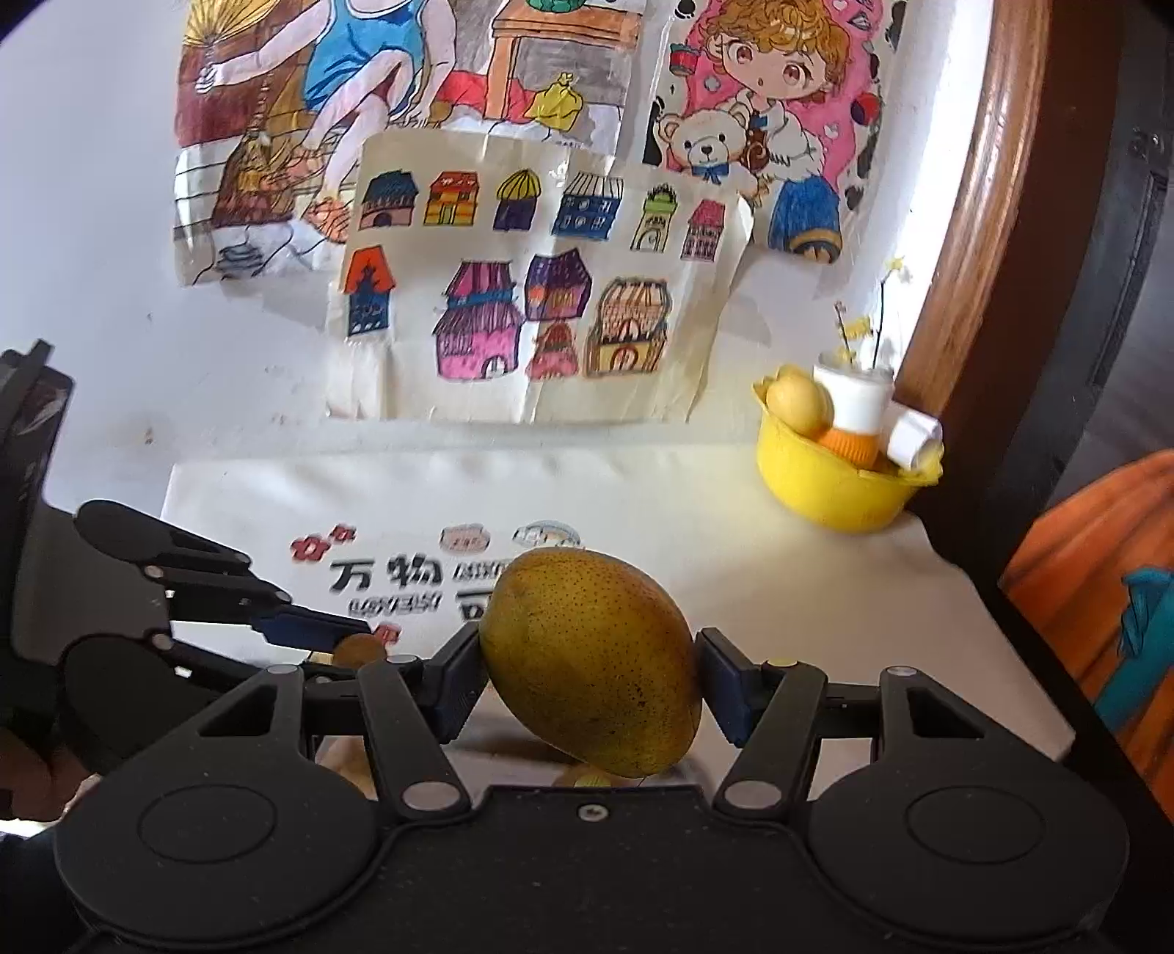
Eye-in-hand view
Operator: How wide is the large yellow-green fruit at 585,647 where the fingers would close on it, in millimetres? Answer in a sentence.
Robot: Measured across, the large yellow-green fruit at 585,647 comes to 55 millimetres.
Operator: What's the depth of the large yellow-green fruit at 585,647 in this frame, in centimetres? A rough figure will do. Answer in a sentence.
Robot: In this image, the depth of the large yellow-green fruit at 585,647 is roughly 11 centimetres.
